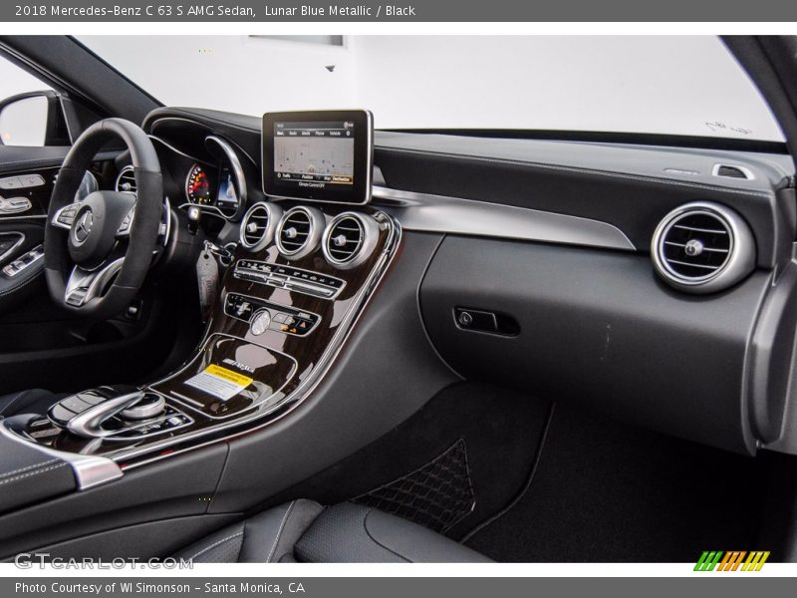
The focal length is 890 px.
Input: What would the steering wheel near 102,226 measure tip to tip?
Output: It's 32cm long.
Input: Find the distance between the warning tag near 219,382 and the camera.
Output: Somewhere near 142cm.
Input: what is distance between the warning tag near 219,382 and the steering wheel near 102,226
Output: ~32cm
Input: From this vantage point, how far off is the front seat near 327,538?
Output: 128cm.
